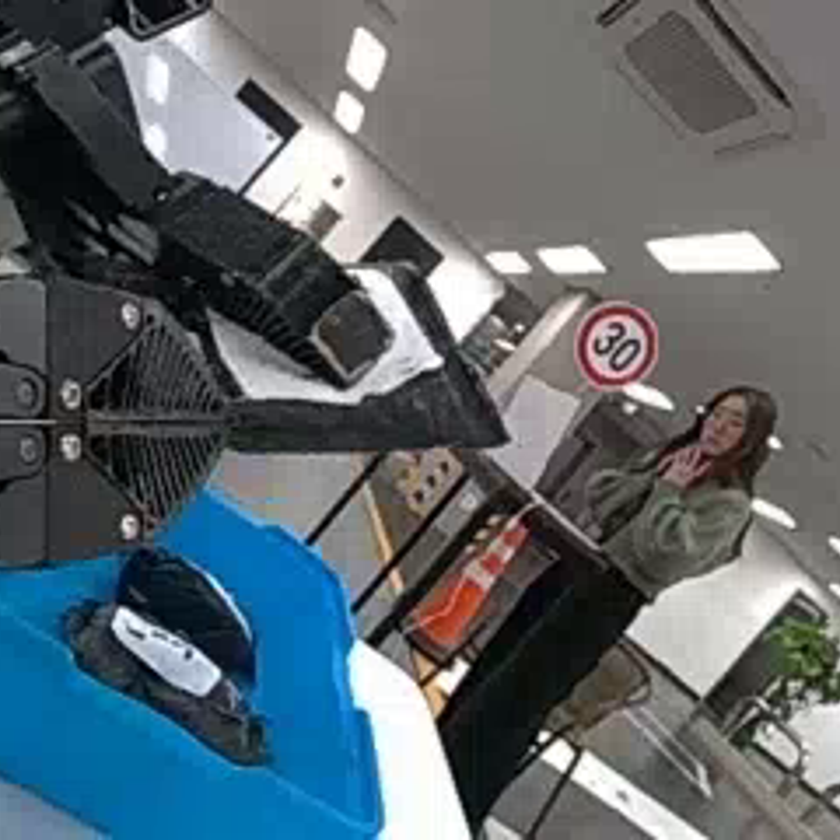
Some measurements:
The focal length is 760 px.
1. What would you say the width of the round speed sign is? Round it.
Approx. 38 cm
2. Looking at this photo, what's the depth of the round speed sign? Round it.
Approx. 371 cm
